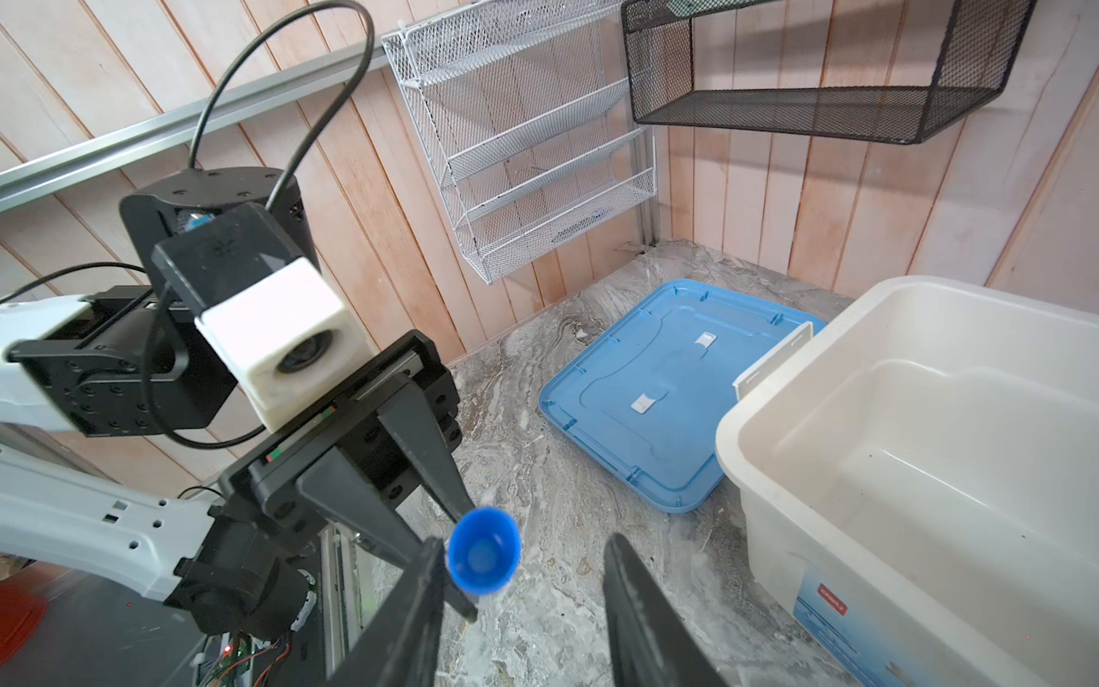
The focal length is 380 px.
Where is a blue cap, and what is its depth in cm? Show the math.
Location: (482, 554)
Endpoints: (450, 542), (519, 559)
Apparent size = sqrt((519 - 450)**2 + (559 - 542)**2) = 71 px
Actual size ~ 1.6 cm
Distance from the camera = focal length * actual size / apparent size = 380 * 1.6 / 71 = 8.6 cm
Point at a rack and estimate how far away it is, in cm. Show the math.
Location: (513, 89)
Endpoints: (428, 162), (628, 87)
Apparent size = sqrt((628 - 428)**2 + (162 - 87)**2) = 214 px
Actual size ~ 30.4 cm
Distance from the camera = focal length * actual size / apparent size = 380 * 30.4 / 214 = 54.0 cm
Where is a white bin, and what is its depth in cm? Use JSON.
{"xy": [910, 451], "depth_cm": 35.0}
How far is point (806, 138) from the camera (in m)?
0.496
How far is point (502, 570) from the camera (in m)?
0.082
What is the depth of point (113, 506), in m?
0.311
